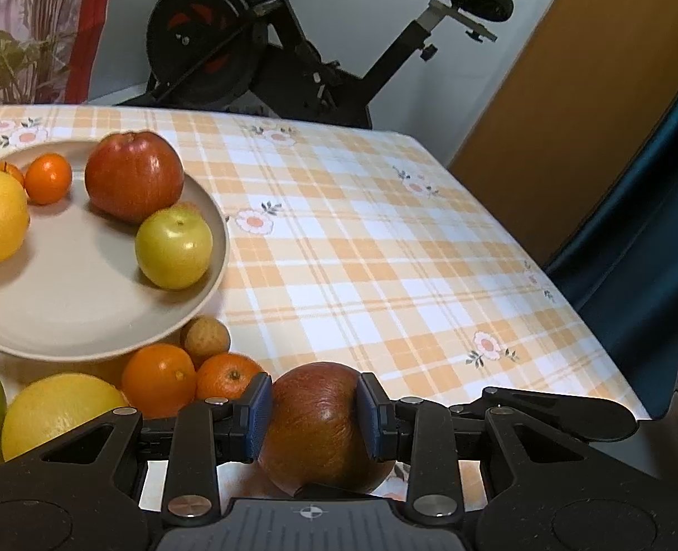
Which sits in front relative to the camera, the orange checked cloth at (377, 242) or the small brown fruit at (205, 337)? Looks like the small brown fruit.
Please report the distance between the lens and the red apple at (134, 175). I'd estimate 23.4 cm.
quick check: pixel (532, 342) or the green apple at (174, 247) closer to cam? Should be the green apple at (174, 247).
Check if the dark red-brown apple at (324, 437) is closer to camera than the beige plate at (64, 298). (Y/N) Y
Give me the depth of pixel (574, 201). 77.2 cm from the camera.
Guess how far the exercise bike at (276, 30) is from the lens. Somewhere near 107.5 cm.
what depth is pixel (437, 126) at Approximately 134.9 cm.
